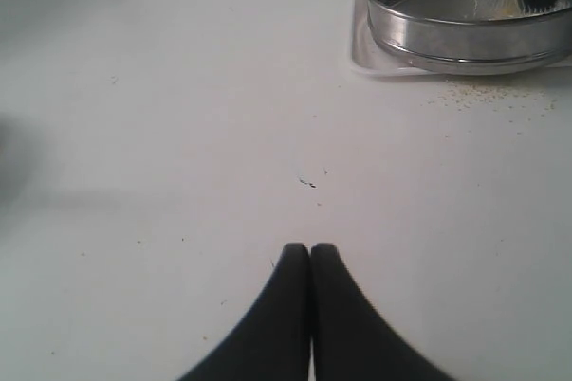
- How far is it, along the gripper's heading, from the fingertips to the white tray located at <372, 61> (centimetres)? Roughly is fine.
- It's 33 centimetres.
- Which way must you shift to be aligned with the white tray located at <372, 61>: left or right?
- That's right.
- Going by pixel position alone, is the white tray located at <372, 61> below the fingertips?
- No.
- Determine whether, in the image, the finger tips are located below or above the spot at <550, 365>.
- In the image, the finger tips are above the spot at <550, 365>.
